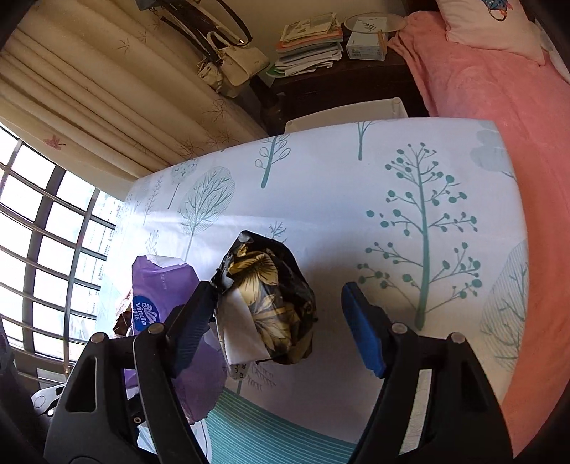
What's the distance from my viewpoint to point (x=201, y=261)?
1: 12.2 centimetres 2: 20.7 centimetres 3: 35.1 centimetres
2: 20.7 centimetres
How long would a straight line from point (x=453, y=186) to the crumpled black-and-gold wrapper seen at (x=271, y=271) be?
1: 25.7 centimetres 2: 12.9 centimetres
2: 12.9 centimetres
What is the depth value of point (x=208, y=210)?
1: 5.8 centimetres 2: 46.1 centimetres 3: 23.1 centimetres 4: 11.6 centimetres
3: 23.1 centimetres
By what amount is point (x=353, y=101) deeper than the crumpled black-and-gold wrapper seen at (x=271, y=271)?
1: 74.1 centimetres 2: 46.2 centimetres
2: 46.2 centimetres
how far away is point (x=222, y=288) from the camera in this shot
1: 16.4 centimetres 2: 10.3 centimetres 3: 42.0 centimetres 4: 26.3 centimetres
2: 10.3 centimetres
What distance separates point (x=453, y=186) from the camera?
1: 22.8 centimetres 2: 11.0 centimetres
2: 11.0 centimetres
